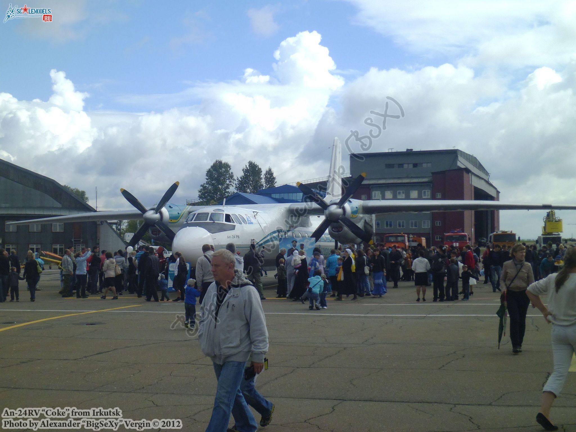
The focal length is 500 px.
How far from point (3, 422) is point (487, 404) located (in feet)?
16.1

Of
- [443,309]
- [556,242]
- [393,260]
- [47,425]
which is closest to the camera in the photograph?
[47,425]

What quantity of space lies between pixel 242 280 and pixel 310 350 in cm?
426

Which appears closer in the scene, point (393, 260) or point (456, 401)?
point (456, 401)

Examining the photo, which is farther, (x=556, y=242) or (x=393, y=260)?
(x=556, y=242)

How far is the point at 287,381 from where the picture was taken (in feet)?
20.8

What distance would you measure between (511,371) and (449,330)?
128 inches

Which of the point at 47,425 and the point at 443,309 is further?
the point at 443,309

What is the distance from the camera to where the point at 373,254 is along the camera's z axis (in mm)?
17688

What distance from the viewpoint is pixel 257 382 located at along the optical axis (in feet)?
20.7

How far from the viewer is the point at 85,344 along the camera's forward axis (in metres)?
8.80

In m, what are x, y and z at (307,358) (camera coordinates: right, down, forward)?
(0.30, 2.14, 7.59)

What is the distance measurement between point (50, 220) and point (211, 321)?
1018 inches

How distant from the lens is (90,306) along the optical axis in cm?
1481

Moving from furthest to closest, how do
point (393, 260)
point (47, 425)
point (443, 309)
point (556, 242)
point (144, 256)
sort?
point (556, 242), point (393, 260), point (144, 256), point (443, 309), point (47, 425)

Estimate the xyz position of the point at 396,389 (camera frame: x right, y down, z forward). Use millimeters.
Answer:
(1258, 2008, 5816)

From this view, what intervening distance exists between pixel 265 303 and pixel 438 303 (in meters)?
5.17

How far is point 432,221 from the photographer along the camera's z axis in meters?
59.3

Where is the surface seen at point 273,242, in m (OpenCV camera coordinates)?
(-0.62, 1.12, 21.50)

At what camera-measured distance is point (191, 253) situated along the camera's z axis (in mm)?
16203

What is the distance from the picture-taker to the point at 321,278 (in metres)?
13.4

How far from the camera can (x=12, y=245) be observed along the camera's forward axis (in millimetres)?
45875

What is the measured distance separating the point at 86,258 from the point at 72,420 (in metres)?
13.7
